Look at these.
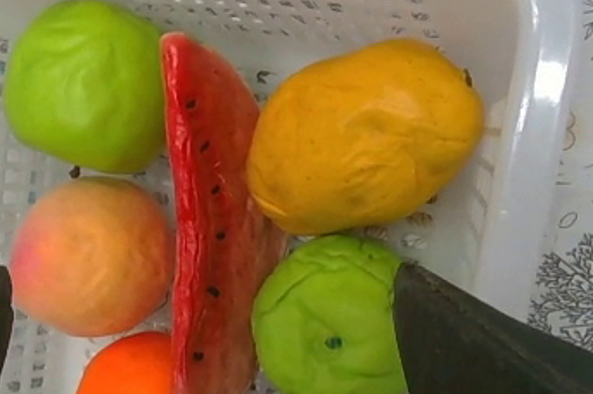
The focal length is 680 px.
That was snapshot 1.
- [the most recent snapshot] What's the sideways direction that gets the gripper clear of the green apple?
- Right
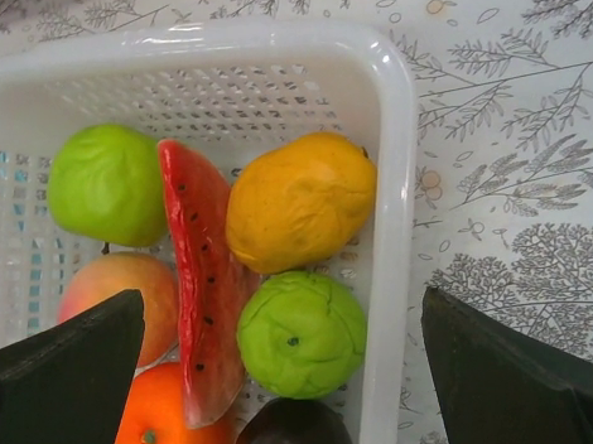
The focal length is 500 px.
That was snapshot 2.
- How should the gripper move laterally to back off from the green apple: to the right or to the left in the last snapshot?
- Right
